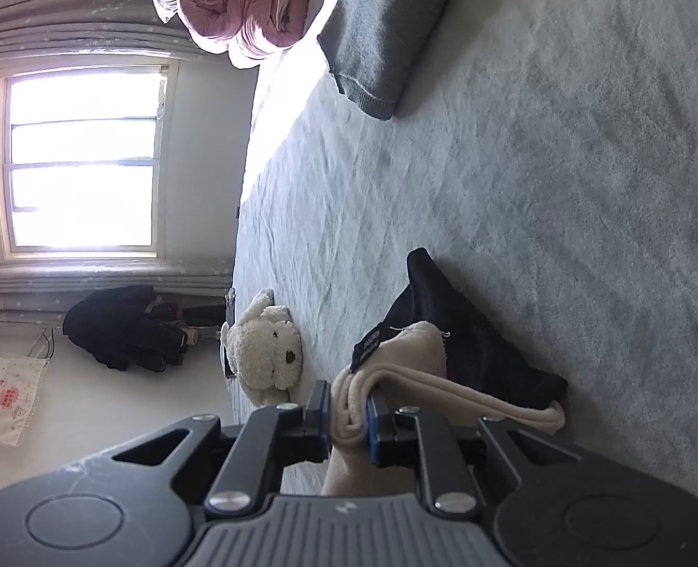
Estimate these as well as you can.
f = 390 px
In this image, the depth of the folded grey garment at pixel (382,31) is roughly 0.9 ft.
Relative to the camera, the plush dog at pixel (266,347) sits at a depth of 2.0 ft.
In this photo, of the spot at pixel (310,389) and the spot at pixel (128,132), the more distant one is the spot at pixel (128,132).
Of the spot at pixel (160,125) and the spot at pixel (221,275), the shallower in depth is the spot at pixel (160,125).
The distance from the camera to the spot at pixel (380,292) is 1.2 ft.
